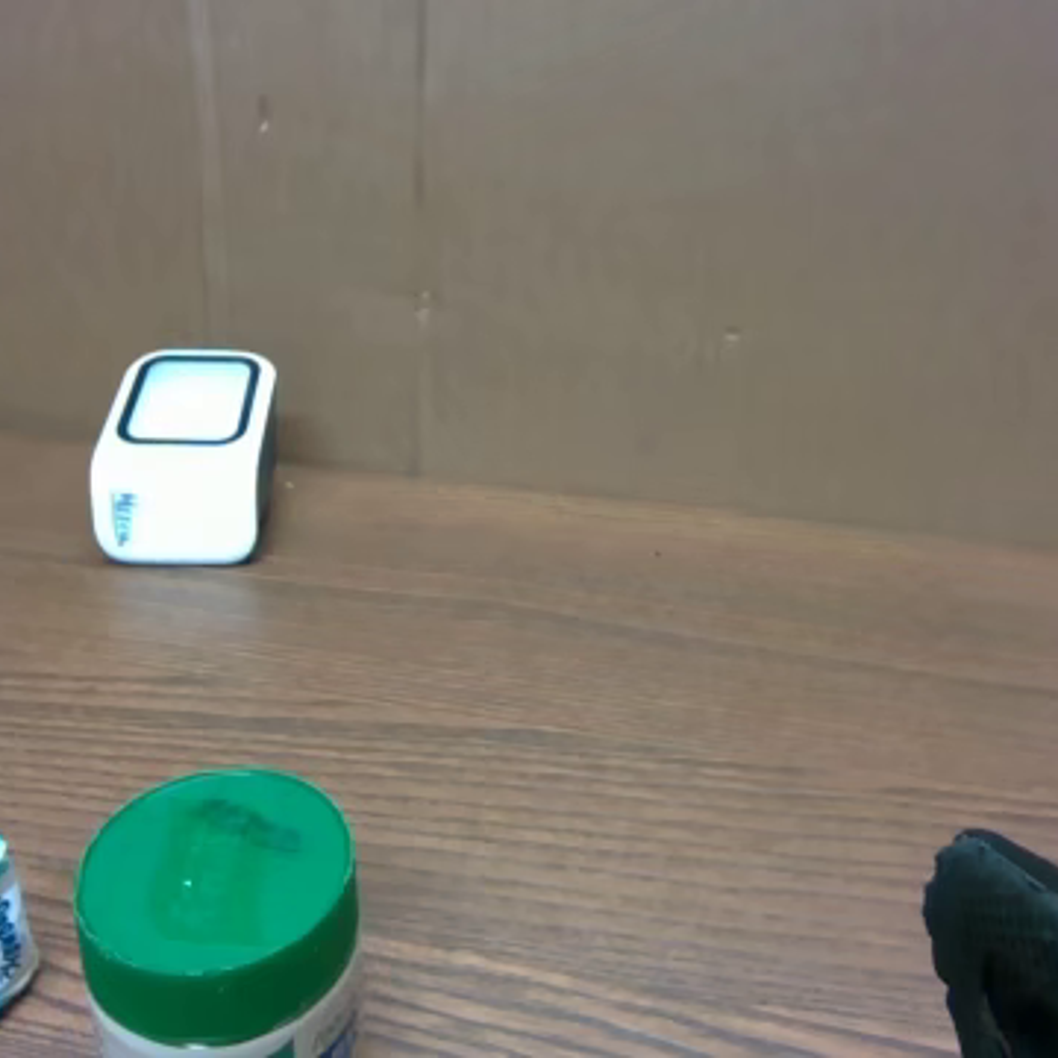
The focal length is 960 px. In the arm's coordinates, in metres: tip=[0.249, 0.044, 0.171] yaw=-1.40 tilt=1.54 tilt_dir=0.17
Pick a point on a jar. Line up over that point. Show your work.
Jar: at (213, 894)
Spot straight below the gripper: below the picture
Gap right in the picture ≈ -0.057 m
Gap up in the picture ≈ 0.084 m
Picture right, in the arm's axes = (cos(yaw), sin(yaw)) = (cos(-1.40), sin(-1.40)) = (0.170, -0.985)
Picture up, in the arm's axes = (-sin(yaw), cos(yaw)) = (0.985, 0.170)
Move = gap right × picture right + gap up × picture up = -0.057 × (0.170, -0.985) + 0.084 × (0.985, 0.170) = (0.073, 0.070) m
New position = tip + move = (0.249, 0.044) + (0.073, 0.070) = (0.322, 0.114) m
Length of the move = √(0.073² + 0.070²) = 0.101 m
Lined up to begin with (within 0.02 m)? 0.101 ≥ 0.02, so no
